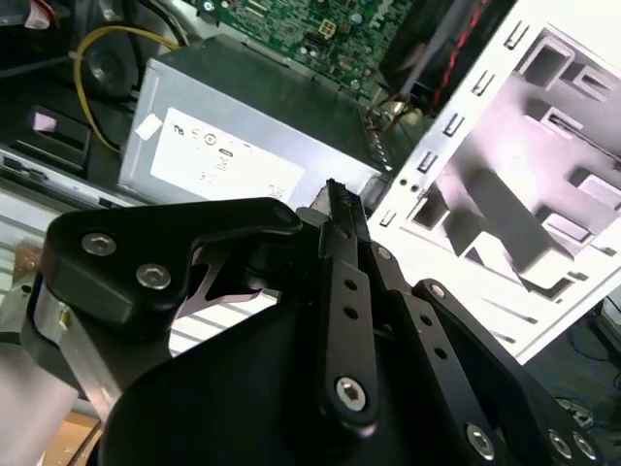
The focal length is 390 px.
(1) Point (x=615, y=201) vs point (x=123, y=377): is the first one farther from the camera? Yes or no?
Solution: yes
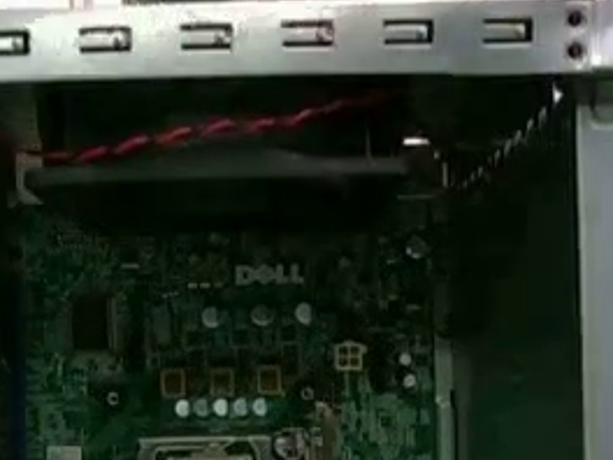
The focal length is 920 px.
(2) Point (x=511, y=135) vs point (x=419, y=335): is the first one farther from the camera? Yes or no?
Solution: no
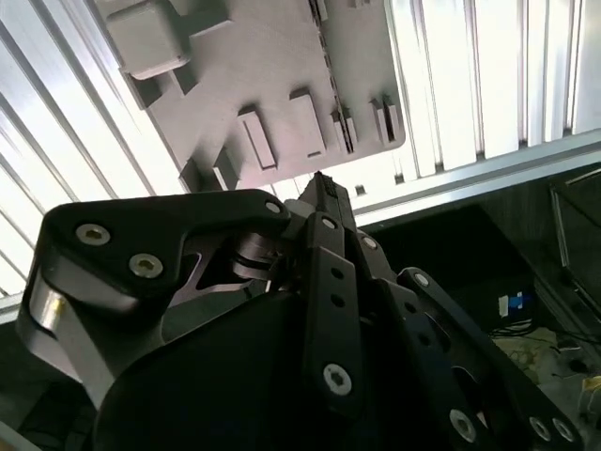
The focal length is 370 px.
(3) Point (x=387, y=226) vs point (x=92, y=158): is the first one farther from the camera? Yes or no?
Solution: yes
